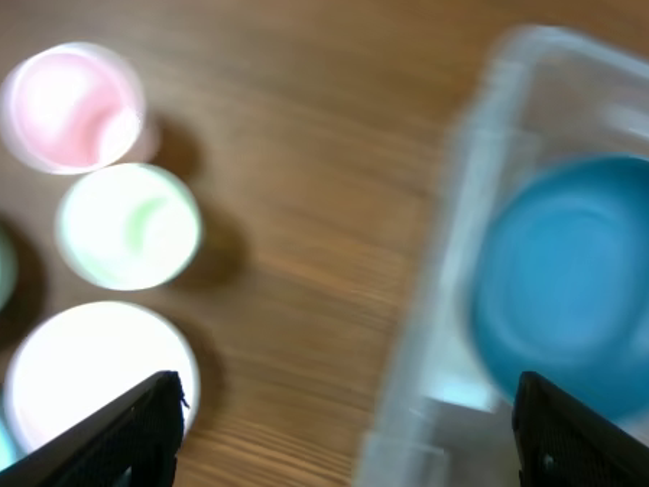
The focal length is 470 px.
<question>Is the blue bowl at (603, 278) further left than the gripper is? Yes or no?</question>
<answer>No.</answer>
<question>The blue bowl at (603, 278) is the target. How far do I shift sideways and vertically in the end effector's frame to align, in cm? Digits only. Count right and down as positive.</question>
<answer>[21.0, 13.7]</answer>
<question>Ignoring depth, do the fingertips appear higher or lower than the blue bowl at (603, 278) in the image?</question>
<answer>Lower.</answer>
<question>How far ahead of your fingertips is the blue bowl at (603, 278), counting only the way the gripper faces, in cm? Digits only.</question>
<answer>26.2</answer>
